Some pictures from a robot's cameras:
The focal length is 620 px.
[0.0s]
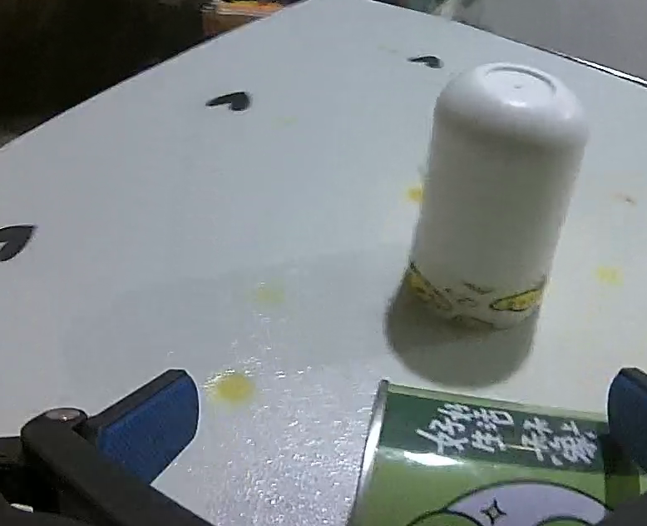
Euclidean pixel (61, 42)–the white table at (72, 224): 22.5 inches
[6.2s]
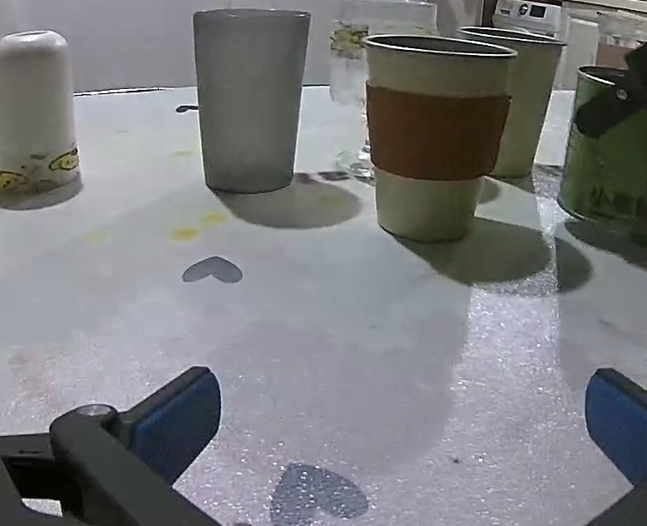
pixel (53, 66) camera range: 14.7 inches
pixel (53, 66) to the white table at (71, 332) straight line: 8.5 inches
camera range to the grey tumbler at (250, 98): 14.4 inches
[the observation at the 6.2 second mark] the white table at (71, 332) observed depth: 9.6 inches
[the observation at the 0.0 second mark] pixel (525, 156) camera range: 8.5 inches
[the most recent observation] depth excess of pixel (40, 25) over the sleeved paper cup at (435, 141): 33.6 inches
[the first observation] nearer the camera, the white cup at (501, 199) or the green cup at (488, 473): the green cup
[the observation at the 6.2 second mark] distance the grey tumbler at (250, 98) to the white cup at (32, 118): 6.0 inches
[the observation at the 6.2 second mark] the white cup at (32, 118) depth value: 14.8 inches
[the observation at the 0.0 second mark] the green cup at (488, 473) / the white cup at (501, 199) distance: 4.8 inches
